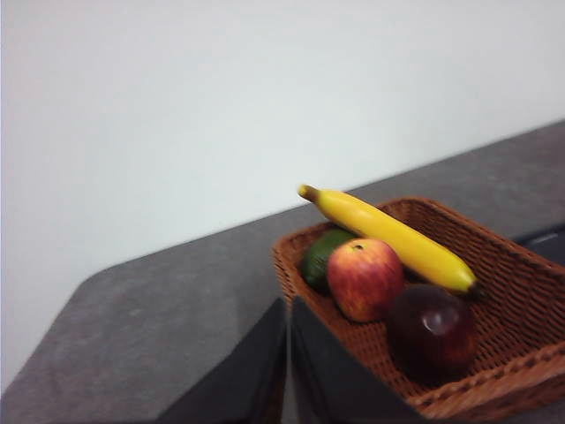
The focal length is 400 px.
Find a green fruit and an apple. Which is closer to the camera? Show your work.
Green fruit: at (314, 260), depth ≈ 41.6 cm
Apple: at (364, 273), depth ≈ 34.6 cm
Compare the depths: 34.6 < 41.6
Closer: apple
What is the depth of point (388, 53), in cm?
70.3
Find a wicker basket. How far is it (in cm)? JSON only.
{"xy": [515, 375], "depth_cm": 21.9}
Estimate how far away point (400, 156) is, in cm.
77.3
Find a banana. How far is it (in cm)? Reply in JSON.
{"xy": [434, 262], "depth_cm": 37.2}
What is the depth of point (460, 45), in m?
0.724
